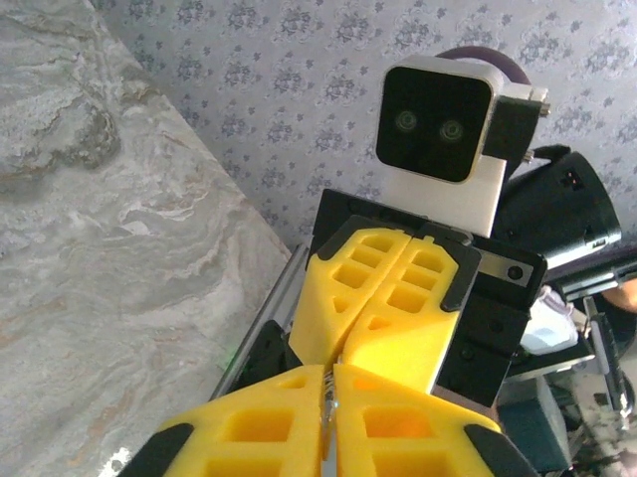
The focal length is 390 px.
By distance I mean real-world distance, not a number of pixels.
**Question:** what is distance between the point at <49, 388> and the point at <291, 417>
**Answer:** They're about 364 mm apart.

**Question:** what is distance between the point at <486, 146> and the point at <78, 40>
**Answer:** They're about 598 mm apart.

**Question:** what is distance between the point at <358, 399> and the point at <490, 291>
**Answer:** They're about 116 mm apart.

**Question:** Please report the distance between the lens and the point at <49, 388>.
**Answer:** Close to 332 mm.

